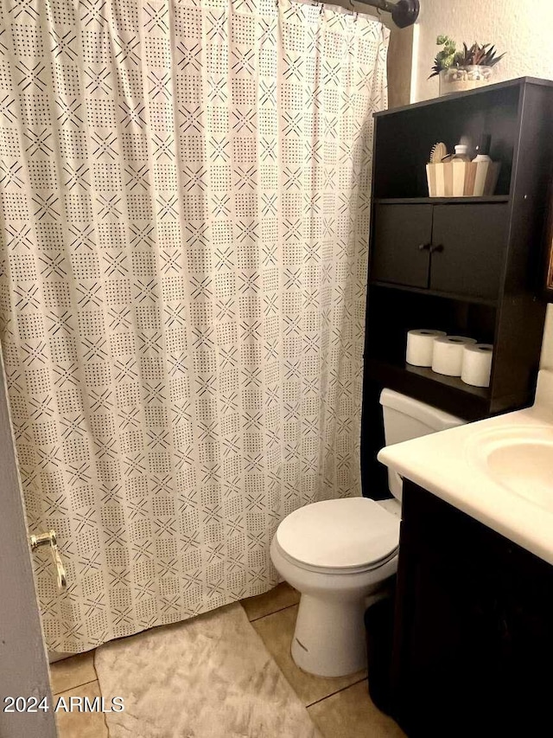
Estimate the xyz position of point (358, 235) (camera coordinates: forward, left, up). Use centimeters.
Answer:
(192, -29, 48)

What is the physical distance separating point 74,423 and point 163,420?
10.3 inches

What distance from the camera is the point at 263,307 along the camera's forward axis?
69.3 inches

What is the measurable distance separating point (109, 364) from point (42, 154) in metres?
0.58

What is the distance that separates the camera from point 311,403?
197 cm

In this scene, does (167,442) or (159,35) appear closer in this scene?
(159,35)

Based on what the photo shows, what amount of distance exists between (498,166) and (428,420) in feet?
2.56

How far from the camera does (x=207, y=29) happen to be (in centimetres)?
148

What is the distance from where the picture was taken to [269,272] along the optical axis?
5.74ft

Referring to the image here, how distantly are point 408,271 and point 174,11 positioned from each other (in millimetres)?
1004

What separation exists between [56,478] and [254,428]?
2.12 feet

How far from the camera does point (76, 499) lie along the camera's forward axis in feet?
5.29

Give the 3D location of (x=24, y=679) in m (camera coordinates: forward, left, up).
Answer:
(0.58, 0.27, -0.33)

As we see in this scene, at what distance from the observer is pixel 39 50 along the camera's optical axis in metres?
1.31

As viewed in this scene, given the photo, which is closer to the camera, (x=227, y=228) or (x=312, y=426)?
(x=227, y=228)

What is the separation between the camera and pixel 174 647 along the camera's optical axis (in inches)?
71.0

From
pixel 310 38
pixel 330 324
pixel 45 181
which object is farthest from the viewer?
pixel 330 324

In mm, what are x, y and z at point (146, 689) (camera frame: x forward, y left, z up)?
(1640, 398, -982)

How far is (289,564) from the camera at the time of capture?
5.23 ft

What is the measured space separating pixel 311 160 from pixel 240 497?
3.83 feet

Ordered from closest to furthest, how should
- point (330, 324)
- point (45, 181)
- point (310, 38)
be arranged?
point (45, 181) < point (310, 38) < point (330, 324)

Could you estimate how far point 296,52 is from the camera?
162 cm
